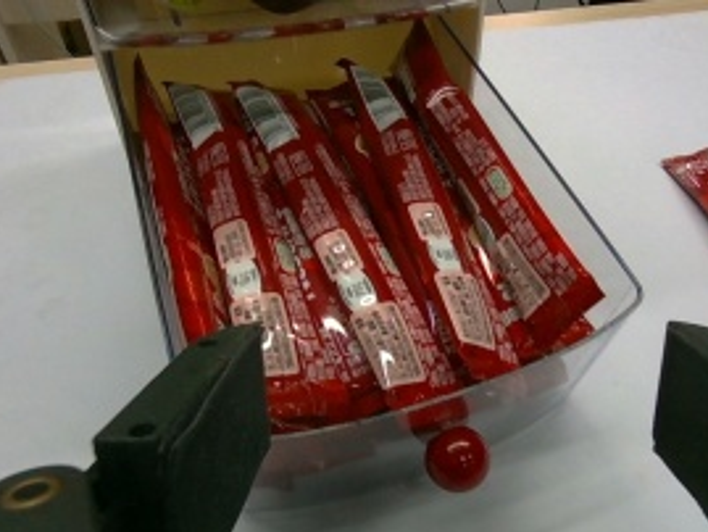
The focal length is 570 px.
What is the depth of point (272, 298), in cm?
15.7
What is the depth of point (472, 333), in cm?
15.4
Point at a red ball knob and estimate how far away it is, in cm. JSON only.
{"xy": [454, 449], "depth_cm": 14.9}
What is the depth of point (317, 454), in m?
0.143
